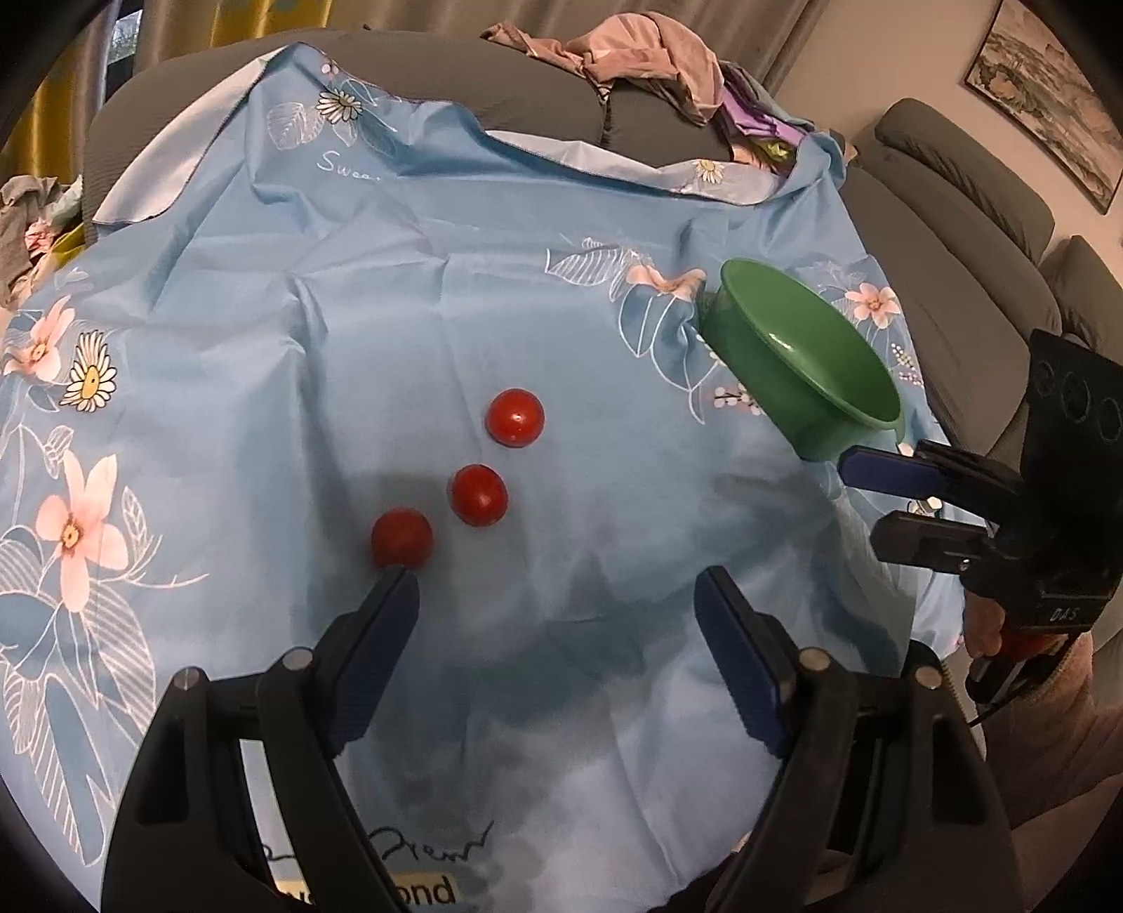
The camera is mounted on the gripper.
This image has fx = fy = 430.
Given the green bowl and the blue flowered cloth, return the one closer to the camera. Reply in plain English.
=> The closer one is the blue flowered cloth.
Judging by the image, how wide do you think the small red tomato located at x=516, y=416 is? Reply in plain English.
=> Approximately 3.2 centimeters.
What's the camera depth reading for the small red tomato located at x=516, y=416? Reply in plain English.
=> I'd estimate 22.6 centimeters.
